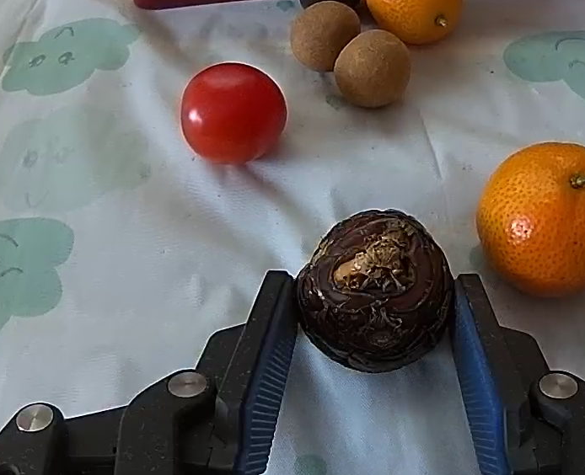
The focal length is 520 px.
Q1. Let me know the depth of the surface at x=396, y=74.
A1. In camera coordinates, the surface at x=396, y=74 has a depth of 15.1 centimeters.

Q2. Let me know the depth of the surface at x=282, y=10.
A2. In camera coordinates, the surface at x=282, y=10 has a depth of 19.3 centimeters.

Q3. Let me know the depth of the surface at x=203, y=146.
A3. In camera coordinates, the surface at x=203, y=146 has a depth of 14.5 centimeters.

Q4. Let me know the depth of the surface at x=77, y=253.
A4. In camera coordinates, the surface at x=77, y=253 has a depth of 14.7 centimeters.

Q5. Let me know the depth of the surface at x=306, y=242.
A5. In camera coordinates, the surface at x=306, y=242 has a depth of 14.4 centimeters.

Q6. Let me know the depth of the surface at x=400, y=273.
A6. In camera coordinates, the surface at x=400, y=273 has a depth of 10.9 centimeters.

